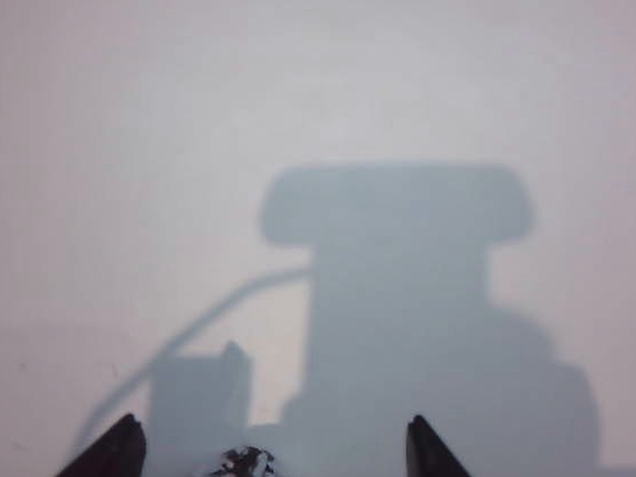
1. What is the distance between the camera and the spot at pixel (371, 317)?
~0.163 metres
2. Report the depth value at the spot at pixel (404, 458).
~0.157 metres
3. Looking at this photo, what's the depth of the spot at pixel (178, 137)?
~0.174 metres
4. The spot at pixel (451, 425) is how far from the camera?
~0.157 metres
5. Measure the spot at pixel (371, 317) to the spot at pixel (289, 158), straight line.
~0.059 metres
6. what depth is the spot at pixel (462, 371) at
~0.159 metres
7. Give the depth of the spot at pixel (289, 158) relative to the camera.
~0.171 metres
